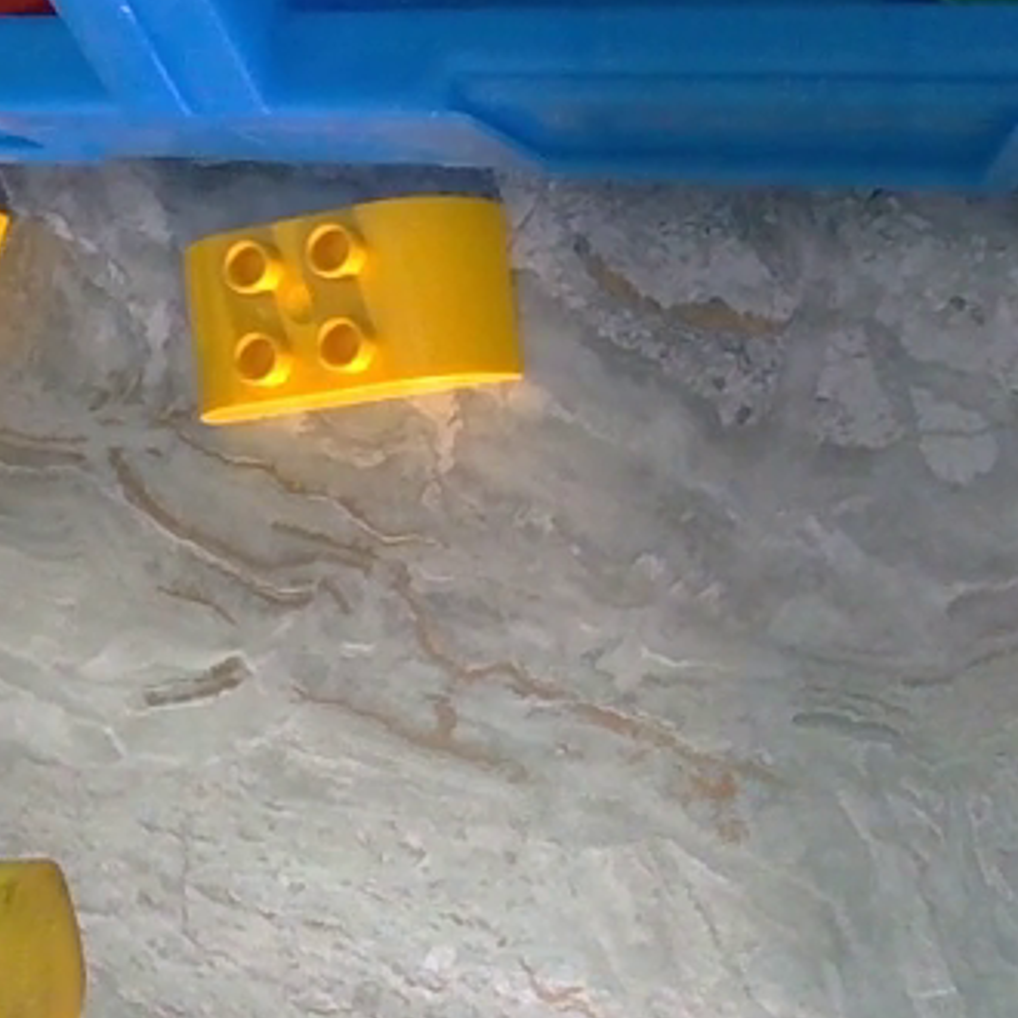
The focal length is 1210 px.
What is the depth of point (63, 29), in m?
0.18
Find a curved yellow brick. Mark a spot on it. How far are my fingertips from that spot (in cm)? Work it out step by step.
Where the fingertips would meet: at (566, 914), depth ≈ 9.3 cm
Curved yellow brick: at (350, 303), depth ≈ 20.5 cm
Forward = object depth − fingertip depth = 20.5 − 9.3 = 11.2 cm
Right of the fingertips ≈ -3.6 cm
Down from the fingertips ≈ -6.2 cm
Total distance = √(forward² + right² + down²) = √(11.2² + (-3.6)² + (-6.2)²) = 13.3 cm
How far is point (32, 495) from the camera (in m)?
0.25
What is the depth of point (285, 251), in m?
0.21
